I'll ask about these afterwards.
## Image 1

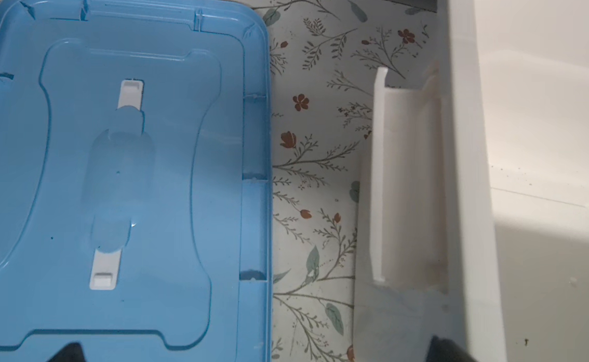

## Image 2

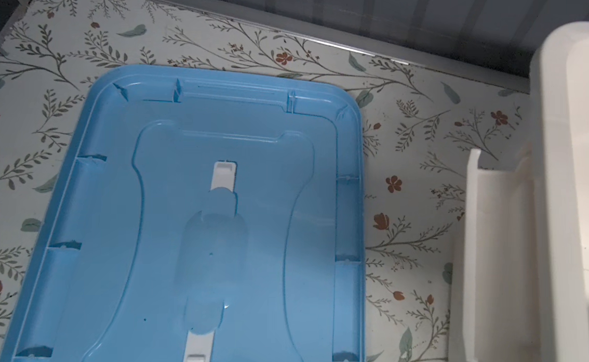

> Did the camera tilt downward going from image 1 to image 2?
No.
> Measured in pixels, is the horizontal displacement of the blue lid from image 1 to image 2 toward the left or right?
Right.
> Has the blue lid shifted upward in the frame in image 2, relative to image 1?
No.
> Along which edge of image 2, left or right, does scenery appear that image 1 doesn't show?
Left.
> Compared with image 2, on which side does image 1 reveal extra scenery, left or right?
Right.
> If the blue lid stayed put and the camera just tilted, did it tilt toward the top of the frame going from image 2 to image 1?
No.
